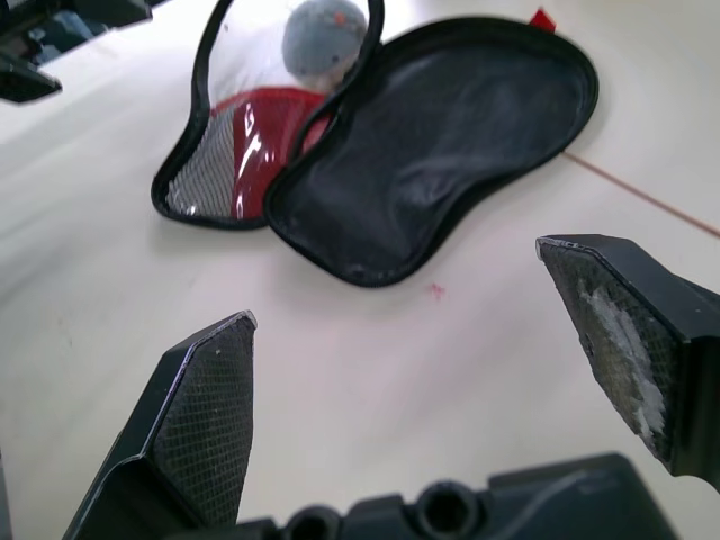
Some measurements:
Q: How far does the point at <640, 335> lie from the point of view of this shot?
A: 6.6 cm
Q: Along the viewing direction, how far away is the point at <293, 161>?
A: 31.0 cm
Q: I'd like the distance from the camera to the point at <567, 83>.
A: 29.9 cm
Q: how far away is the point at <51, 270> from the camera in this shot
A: 33.6 cm
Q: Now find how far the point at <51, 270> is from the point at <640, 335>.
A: 38.5 cm
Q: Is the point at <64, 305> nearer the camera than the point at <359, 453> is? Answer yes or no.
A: No
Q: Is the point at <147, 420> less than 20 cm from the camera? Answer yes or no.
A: Yes
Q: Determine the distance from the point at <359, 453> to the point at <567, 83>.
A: 27.3 cm
